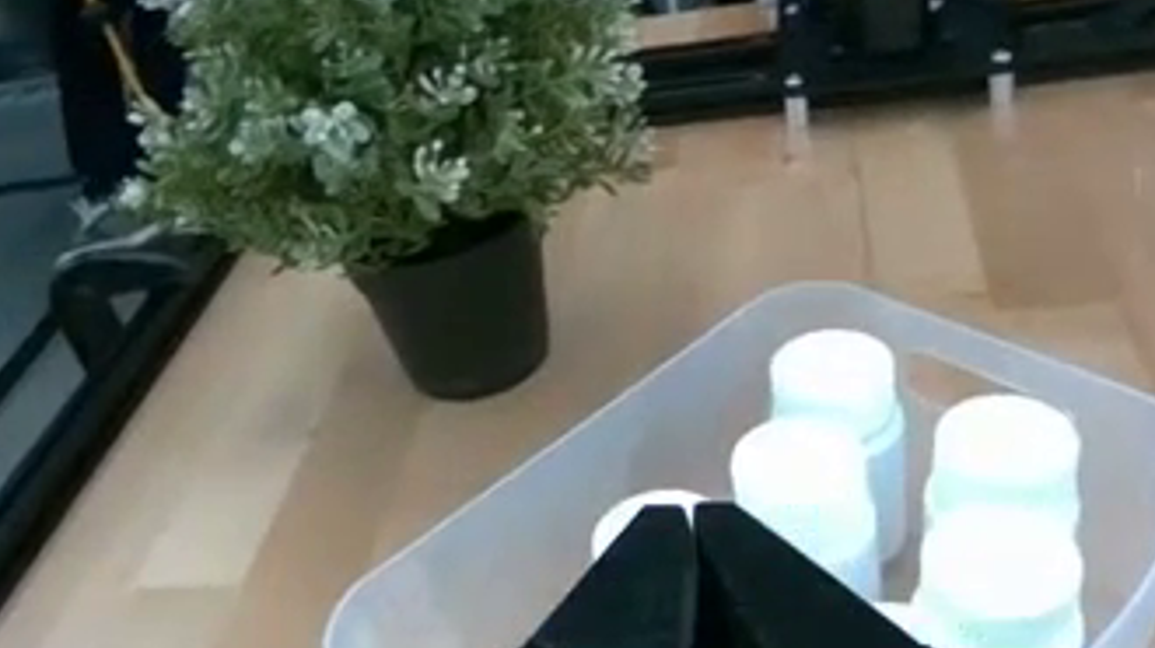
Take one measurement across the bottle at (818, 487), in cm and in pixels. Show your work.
Physical size ≈ 4.3 cm
Edges: (748, 435), (877, 531)
Size in pixels = √((877 − 748)² + (531 − 435)²) = 161 px
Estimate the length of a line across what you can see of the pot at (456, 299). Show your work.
Physical size ≈ 6.7 cm
Edges: (396, 349), (542, 273)
Size in pixels = √((542 − 396)² + (349 − 273)²) = 165 px
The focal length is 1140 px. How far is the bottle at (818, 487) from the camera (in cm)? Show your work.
Depth = focal length × physical size / size in pixels = 1140 × 4.3 / 161 = 30.4 cm
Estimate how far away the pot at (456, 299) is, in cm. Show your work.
Depth = focal length × physical size / size in pixels = 1140 × 6.7 / 165 = 46.3 cm
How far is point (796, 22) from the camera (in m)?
0.657
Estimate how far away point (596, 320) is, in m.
0.509
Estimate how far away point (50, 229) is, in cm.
267.5
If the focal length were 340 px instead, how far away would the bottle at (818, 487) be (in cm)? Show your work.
Depth = focal length × physical size / size in pixels = 340 × 4.3 / 161 = 9.1 cm
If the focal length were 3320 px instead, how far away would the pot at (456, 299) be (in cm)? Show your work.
Depth = focal length × physical size / size in pixels = 3320 × 6.7 / 165 = 134.8 cm
